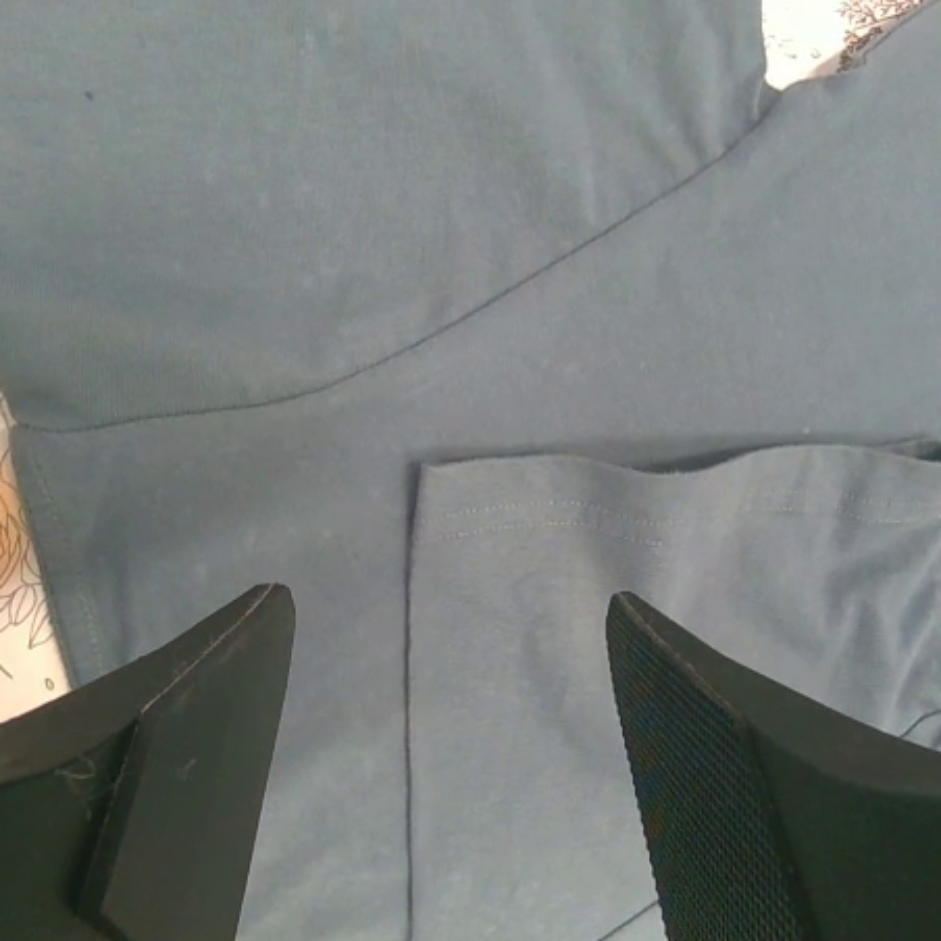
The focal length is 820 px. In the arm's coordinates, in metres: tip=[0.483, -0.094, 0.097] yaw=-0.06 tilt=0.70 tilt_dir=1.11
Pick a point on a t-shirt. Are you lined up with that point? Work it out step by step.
T-shirt: at (292, 255)
Spot straight below the gripper: (354, 506)
Offset right in the image ≈ -0.014 m
Offset up in the image ≈ 0.065 m
Image right, in the arm's axes = (cos(yaw), sin(yaw)) = (cos(-0.06), sin(-0.06)) = (0.998, -0.060)
Image up, in the arm's axes = (-sin(yaw), cos(yaw)) = (0.060, 0.998)
Move = offset right · image right + offset up · image up = -0.014 · (0.998, -0.060) + 0.065 · (0.060, 0.998) = (-0.010, 0.066) m
Goal = tip + move = (0.483, -0.094) + (-0.010, 0.066) = (0.473, -0.028) m
Distance to move = √((-0.010)² + 0.066²) = 0.067 m
Lined up (within 0.02 m)? 0.067 ≥ 0.02, so no
